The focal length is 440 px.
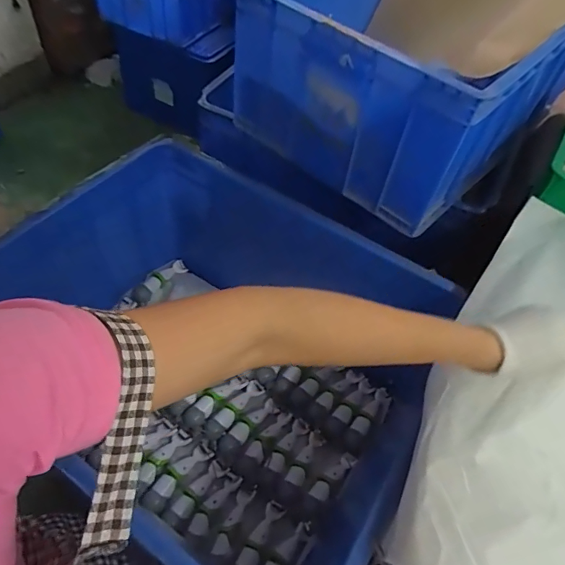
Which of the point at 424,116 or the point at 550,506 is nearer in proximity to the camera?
the point at 550,506

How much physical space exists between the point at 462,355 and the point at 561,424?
0.15m

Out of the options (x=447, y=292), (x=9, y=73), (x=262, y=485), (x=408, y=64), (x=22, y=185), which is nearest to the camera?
(x=408, y=64)

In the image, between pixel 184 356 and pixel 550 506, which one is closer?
pixel 184 356

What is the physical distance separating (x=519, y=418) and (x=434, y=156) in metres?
0.34

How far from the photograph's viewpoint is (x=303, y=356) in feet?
1.22

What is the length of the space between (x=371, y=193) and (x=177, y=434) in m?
0.51

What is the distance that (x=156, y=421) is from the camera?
74.0cm

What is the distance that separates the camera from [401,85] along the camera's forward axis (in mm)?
571

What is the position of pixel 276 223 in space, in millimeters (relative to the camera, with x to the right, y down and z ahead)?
(-12, -98, 747)

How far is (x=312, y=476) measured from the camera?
2.415 feet

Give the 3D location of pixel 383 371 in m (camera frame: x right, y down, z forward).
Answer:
(0.191, 0.172, 0.843)

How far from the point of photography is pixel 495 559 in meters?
0.36

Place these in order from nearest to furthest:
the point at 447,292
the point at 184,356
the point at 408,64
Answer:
the point at 184,356
the point at 408,64
the point at 447,292

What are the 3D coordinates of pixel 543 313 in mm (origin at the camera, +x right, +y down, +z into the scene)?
(247, 31, 430)

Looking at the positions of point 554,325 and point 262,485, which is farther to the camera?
point 262,485

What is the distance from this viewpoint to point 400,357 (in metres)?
0.40

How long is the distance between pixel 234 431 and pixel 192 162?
0.47 metres

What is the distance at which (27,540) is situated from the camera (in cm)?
33.7

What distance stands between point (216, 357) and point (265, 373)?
0.52 metres

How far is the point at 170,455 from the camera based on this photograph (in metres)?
0.72

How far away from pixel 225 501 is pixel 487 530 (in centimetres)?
42.6

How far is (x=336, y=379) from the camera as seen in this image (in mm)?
851
